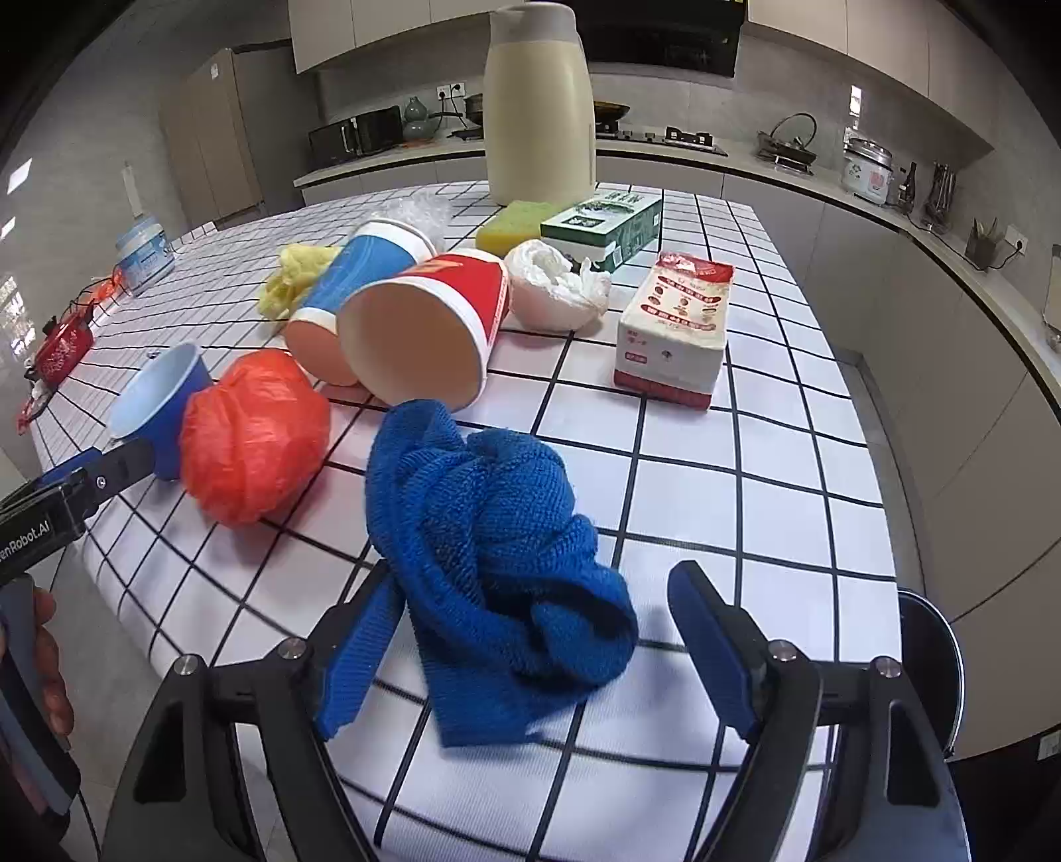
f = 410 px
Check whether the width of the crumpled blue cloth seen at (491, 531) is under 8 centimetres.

Yes.

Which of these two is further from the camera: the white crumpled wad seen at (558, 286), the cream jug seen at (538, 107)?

Ranking the white crumpled wad seen at (558, 286) and the cream jug seen at (538, 107) by depth, the farther comes out as the cream jug.

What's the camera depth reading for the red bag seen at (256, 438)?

From where the picture was taken, the red bag seen at (256, 438) is about 12.3 centimetres away.

